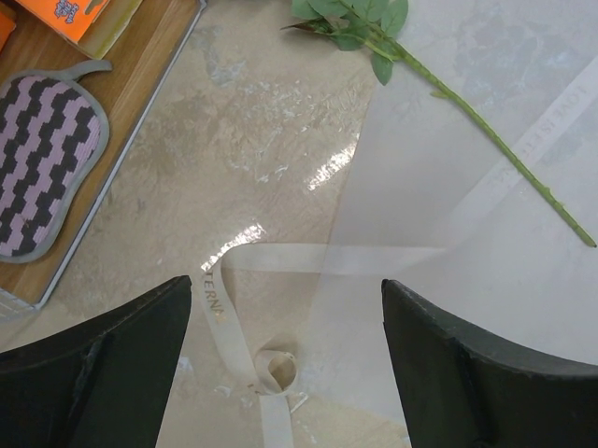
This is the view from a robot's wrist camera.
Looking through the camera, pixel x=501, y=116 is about 0.306 metres away.
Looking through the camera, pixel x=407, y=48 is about 0.308 metres away.
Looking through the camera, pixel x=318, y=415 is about 0.310 metres away.
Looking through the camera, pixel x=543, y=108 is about 0.305 metres away.
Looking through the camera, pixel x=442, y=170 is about 0.307 metres away.
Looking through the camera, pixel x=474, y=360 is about 0.071 metres away.
